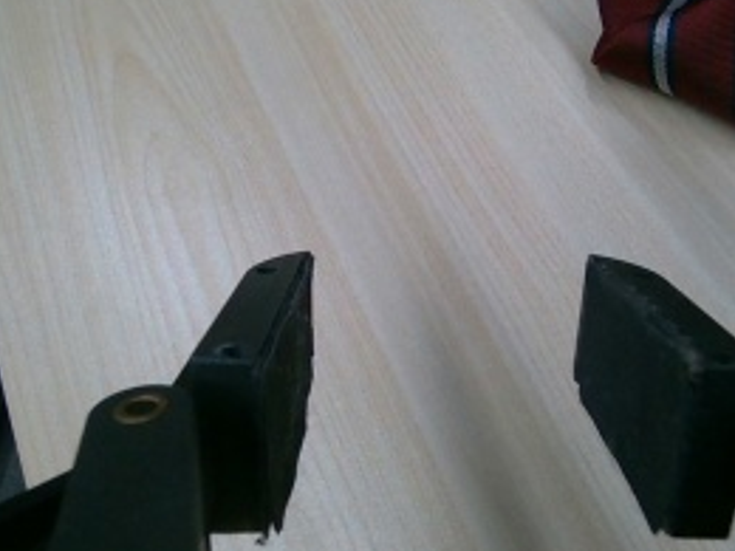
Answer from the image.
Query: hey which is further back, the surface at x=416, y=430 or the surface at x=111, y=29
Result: the surface at x=111, y=29
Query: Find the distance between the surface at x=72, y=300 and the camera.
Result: 0.190 m
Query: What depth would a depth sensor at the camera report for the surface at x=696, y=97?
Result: 0.163 m
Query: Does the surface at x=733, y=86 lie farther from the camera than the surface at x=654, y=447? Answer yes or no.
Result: yes
